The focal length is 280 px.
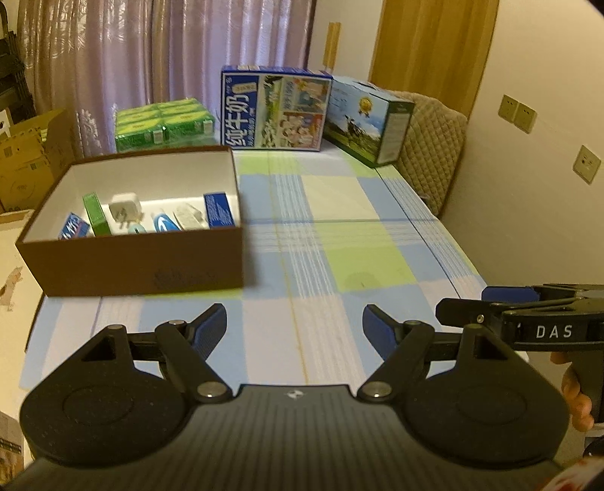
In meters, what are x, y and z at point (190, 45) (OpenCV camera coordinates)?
(-0.574, -1.065, 1.194)

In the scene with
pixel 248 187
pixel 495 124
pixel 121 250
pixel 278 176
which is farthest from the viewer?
pixel 495 124

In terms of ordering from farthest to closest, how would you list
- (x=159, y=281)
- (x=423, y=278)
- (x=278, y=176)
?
(x=278, y=176)
(x=423, y=278)
(x=159, y=281)

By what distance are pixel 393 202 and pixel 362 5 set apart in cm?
74.7

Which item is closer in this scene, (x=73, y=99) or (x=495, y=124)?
(x=495, y=124)

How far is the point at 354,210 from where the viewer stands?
58.9 cm

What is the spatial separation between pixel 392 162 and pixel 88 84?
172.4cm

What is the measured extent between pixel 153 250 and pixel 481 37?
4.073ft

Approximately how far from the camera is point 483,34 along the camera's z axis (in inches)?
26.44

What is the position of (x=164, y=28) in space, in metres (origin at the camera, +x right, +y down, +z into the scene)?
(-0.687, -1.109, 1.045)

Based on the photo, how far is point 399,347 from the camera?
0.079 metres

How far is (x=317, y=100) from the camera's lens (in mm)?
668

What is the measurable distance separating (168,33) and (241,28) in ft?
1.315

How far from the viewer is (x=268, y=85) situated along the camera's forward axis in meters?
0.619

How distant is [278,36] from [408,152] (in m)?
1.027

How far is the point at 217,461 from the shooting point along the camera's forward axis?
0.038m

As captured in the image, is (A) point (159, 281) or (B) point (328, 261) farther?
(B) point (328, 261)

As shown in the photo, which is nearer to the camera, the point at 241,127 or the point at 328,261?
the point at 328,261

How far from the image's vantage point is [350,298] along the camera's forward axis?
0.415 metres

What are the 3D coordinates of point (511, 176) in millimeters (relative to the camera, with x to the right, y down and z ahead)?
(786, -229, 781)

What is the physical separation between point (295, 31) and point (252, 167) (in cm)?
115.6

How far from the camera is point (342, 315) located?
1.283 feet

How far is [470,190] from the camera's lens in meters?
0.995
